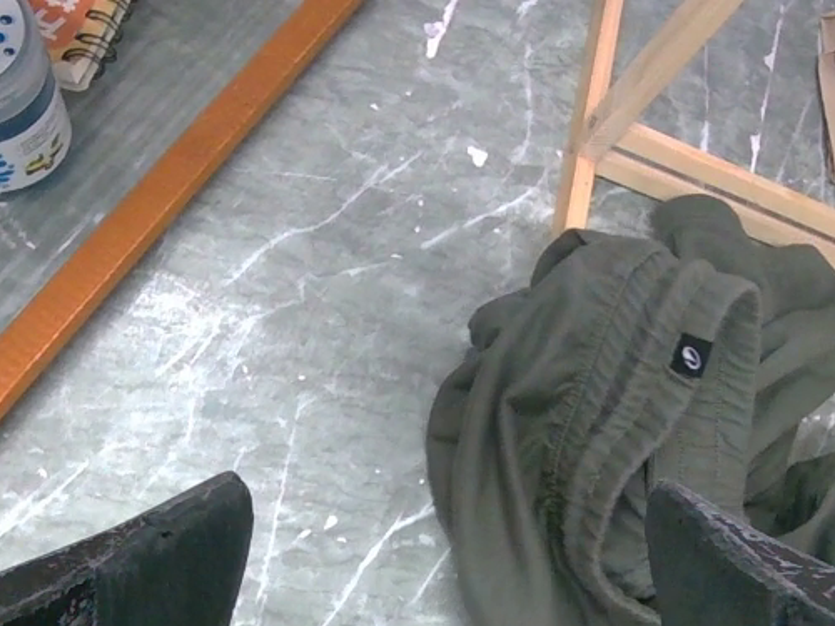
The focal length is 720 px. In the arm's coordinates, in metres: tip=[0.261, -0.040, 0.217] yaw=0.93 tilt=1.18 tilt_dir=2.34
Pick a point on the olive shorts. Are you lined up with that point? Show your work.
Olive shorts: at (638, 401)
Going straight down, the gripper lands at: (305, 548)
Gap right in the image: about 0.119 m
Gap up in the image: about 0.058 m
Image right, in the arm's axes = (cos(yaw), sin(yaw)) = (cos(0.93), sin(0.93)) = (0.598, 0.802)
Image up, in the arm's axes = (-sin(yaw), cos(yaw)) = (-0.802, 0.598)
Move = gap right * image right + gap up * image up = 0.119 * (0.598, 0.802) + 0.058 * (-0.802, 0.598) = (0.025, 0.130) m
New position = tip + move = (0.261, -0.040) + (0.025, 0.130) = (0.286, 0.090) m
Distance to move = sqrt(0.025^2 + 0.130^2) = 0.132 m
Lined up (within 0.02 m)? 0.132 >= 0.02, so no
